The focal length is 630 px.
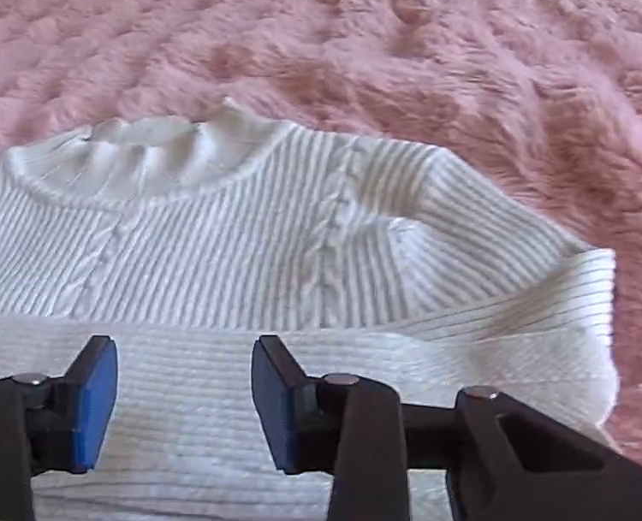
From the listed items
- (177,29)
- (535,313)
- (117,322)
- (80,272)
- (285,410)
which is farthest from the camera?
(177,29)

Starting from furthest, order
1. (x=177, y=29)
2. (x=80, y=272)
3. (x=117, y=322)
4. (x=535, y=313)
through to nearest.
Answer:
(x=177, y=29), (x=80, y=272), (x=117, y=322), (x=535, y=313)

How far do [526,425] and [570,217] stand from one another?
0.645 ft

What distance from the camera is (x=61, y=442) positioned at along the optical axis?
9.4 cm

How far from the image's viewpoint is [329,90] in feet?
1.209

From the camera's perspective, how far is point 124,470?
0.186m

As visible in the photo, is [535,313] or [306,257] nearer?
[535,313]

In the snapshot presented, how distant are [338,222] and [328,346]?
2.95 inches

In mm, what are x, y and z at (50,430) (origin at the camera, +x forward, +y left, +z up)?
(92, 42, -28)

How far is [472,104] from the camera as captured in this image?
0.330m

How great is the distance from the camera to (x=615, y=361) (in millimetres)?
208

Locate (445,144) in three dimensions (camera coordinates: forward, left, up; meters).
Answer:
(0.323, -0.066, 0.058)

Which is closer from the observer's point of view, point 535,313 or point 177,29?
point 535,313

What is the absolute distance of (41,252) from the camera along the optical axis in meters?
0.283

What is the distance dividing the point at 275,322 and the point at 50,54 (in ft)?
1.402

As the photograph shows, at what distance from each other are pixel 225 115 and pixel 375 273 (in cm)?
15.9

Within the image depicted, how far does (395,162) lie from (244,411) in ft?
0.463

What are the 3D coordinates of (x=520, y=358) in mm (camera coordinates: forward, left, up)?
(196, -64, -31)

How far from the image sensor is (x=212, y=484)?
0.183 meters

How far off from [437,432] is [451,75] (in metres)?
0.298

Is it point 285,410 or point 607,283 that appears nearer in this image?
point 285,410

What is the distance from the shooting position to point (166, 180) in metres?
0.319

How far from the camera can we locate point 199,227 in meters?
0.288
